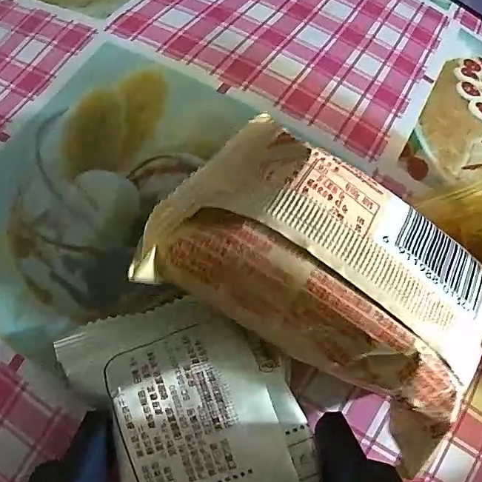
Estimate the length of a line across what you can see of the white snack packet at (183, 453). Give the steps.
True size ≈ 4.8 cm
Edges: (119, 473), (304, 417)
Apparent size = √((304 - 119)² + (473 - 417)²) = 193 px
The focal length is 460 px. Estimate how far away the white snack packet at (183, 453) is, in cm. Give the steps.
Depth = focal length · true size / apparent size = 460 · 4.8 / 193 = 11.4 cm
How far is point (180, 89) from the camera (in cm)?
15.4
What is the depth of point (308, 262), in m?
0.096
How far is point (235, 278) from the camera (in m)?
0.100
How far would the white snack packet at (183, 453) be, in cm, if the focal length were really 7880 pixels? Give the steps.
Depth = focal length · true size / apparent size = 7880 · 4.8 / 193 = 196.0 cm
